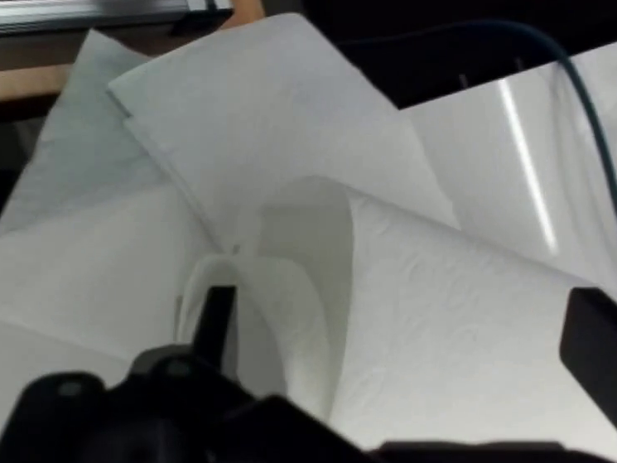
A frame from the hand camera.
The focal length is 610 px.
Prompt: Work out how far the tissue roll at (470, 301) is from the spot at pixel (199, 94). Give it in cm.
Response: It comes to 19 centimeters.

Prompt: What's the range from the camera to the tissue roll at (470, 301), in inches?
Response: It's about 11 inches away.

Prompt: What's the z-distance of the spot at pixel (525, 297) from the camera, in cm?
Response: The spot at pixel (525, 297) sits about 31 centimeters away.

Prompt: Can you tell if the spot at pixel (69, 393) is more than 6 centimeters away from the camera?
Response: yes

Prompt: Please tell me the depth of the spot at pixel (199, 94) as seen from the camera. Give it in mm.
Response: The camera is 343 millimeters from the spot at pixel (199, 94).

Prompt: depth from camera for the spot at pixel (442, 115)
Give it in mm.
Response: 462 millimeters.

